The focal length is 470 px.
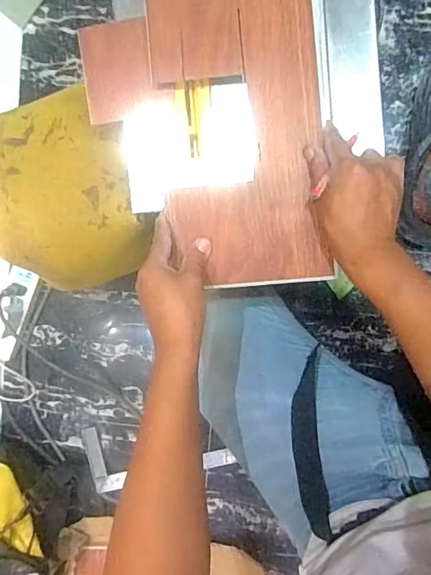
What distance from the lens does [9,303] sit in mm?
791

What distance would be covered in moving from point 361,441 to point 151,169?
1.241ft

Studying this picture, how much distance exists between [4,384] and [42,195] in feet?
1.413

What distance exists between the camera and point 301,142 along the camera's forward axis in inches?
19.80

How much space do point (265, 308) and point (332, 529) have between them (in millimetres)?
271

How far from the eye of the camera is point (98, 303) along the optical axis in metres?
0.828

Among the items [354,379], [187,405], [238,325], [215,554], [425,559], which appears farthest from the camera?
[215,554]

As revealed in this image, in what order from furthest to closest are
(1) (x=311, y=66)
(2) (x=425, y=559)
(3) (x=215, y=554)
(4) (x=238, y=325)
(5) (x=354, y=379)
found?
(3) (x=215, y=554) → (4) (x=238, y=325) → (5) (x=354, y=379) → (1) (x=311, y=66) → (2) (x=425, y=559)

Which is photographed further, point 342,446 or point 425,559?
point 342,446

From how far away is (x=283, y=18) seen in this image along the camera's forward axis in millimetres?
492

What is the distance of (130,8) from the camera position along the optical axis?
51.2 cm

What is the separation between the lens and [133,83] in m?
0.523

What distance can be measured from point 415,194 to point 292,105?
0.298 m

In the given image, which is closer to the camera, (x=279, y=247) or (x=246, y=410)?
(x=279, y=247)

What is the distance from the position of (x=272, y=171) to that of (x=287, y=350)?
0.765 feet

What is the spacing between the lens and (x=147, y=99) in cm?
52.6

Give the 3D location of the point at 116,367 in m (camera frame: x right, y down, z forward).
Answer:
(-0.175, 0.139, 0.835)

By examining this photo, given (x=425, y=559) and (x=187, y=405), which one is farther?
(x=187, y=405)

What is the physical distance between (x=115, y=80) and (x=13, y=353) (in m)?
0.518

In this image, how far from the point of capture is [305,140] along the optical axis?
19.75 inches

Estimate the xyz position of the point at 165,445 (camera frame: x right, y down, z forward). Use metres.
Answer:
(-0.045, 0.139, 0.424)

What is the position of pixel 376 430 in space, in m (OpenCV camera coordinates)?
(0.168, 0.148, 0.502)

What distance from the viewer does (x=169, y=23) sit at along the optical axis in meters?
0.502
